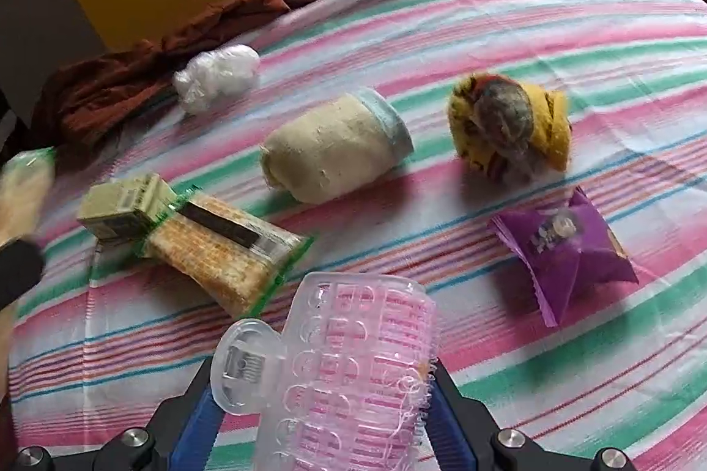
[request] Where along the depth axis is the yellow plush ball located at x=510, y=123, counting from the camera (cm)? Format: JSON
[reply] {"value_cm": 14.9}
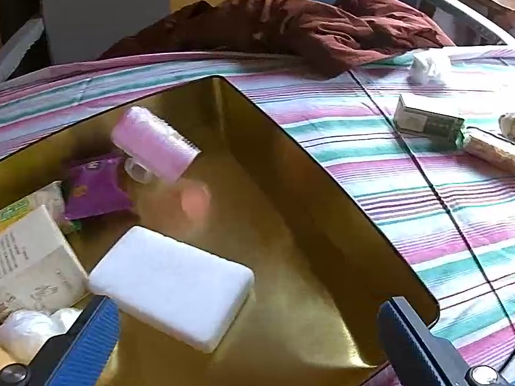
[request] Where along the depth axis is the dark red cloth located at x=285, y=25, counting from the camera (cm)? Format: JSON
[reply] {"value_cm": 41.2}
